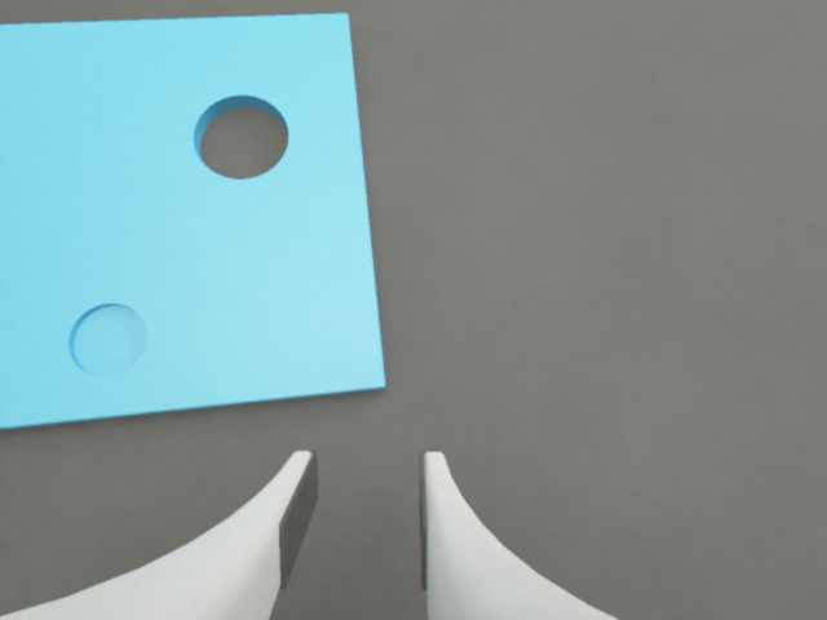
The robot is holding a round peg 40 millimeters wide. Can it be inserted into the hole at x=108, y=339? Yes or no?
No.
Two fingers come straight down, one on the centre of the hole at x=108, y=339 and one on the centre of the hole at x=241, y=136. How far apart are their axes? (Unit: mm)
89
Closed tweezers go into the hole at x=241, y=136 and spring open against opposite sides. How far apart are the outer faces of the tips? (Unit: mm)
36
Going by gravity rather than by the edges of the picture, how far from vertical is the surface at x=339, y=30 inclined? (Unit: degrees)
90
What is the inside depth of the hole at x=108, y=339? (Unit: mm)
4
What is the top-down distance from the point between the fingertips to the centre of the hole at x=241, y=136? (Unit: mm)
131
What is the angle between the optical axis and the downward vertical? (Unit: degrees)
14
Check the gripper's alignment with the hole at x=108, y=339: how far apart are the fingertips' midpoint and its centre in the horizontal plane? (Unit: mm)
99
